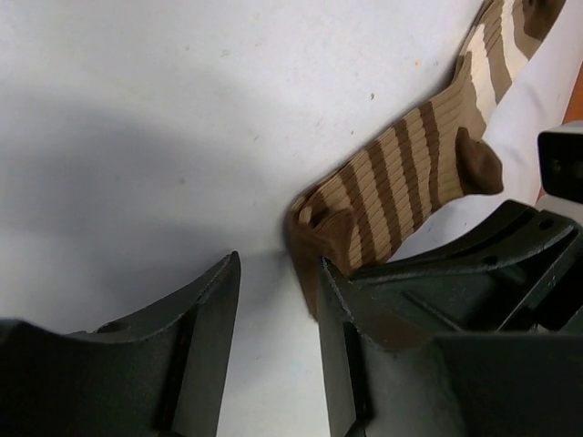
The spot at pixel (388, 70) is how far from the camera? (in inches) 7.4 in
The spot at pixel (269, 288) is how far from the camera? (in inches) 6.8 in
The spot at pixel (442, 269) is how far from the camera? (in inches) 7.2 in
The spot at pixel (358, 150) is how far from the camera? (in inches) 7.4 in
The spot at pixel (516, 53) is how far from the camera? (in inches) 10.1 in
